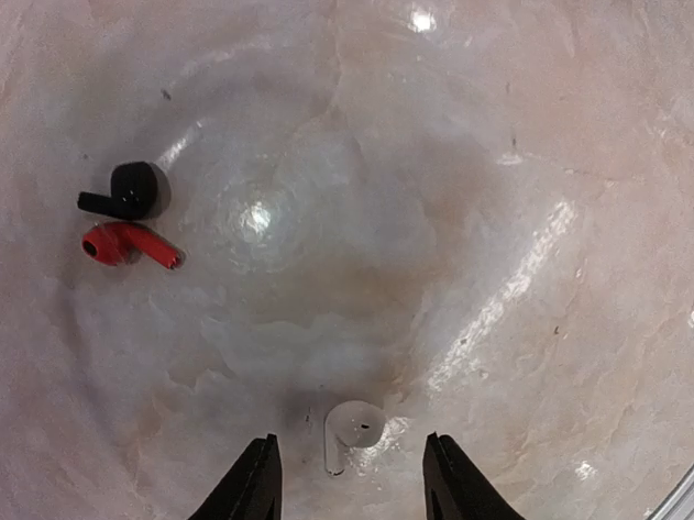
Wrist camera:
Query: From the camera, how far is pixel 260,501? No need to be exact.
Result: 75 mm.
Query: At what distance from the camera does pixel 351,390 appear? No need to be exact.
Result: 122 mm.
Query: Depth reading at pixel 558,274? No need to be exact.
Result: 118 mm.
